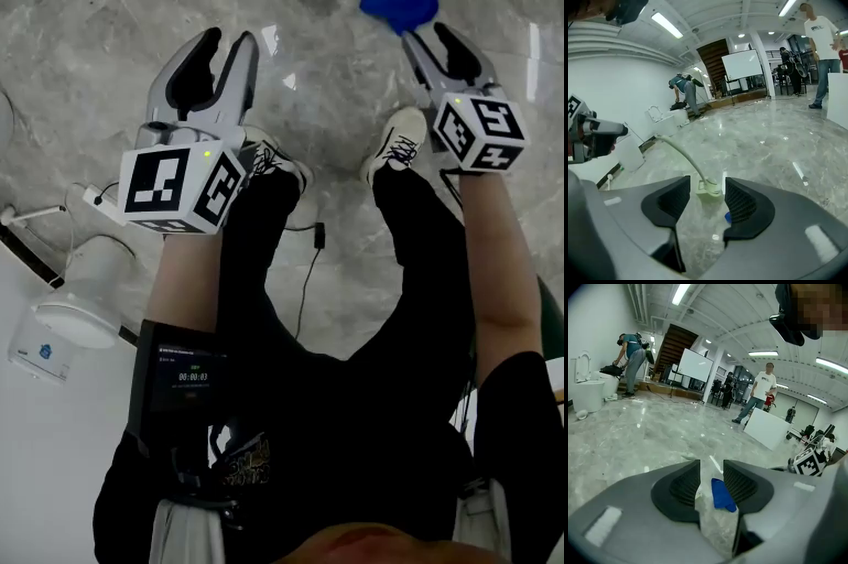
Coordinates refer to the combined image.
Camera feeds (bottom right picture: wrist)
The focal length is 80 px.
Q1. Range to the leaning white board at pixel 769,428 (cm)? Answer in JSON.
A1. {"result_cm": 124.5}

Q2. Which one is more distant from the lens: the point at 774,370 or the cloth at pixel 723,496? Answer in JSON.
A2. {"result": "point at 774,370"}

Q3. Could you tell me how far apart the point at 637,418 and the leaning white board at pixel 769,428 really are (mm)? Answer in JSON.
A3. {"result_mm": 2015}

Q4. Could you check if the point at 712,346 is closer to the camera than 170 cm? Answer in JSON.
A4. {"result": false}

